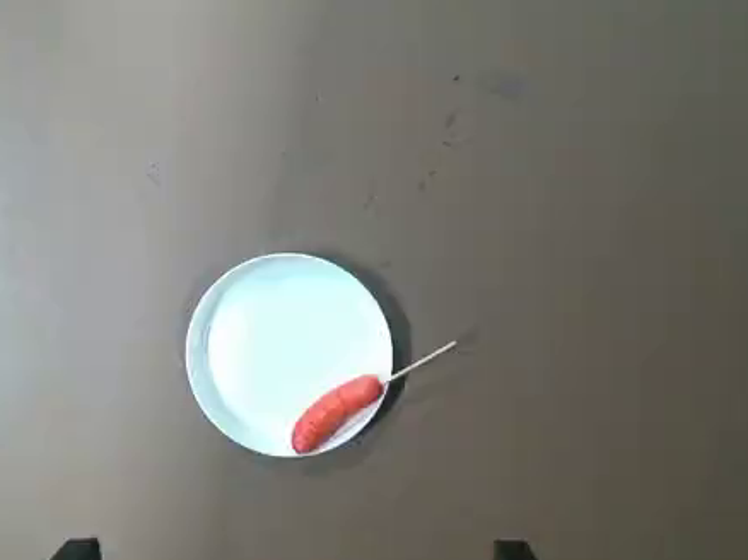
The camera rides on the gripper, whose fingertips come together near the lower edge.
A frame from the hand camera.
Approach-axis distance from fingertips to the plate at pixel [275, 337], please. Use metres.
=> 0.438 m
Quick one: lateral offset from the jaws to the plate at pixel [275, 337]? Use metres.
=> Left by 0.049 m
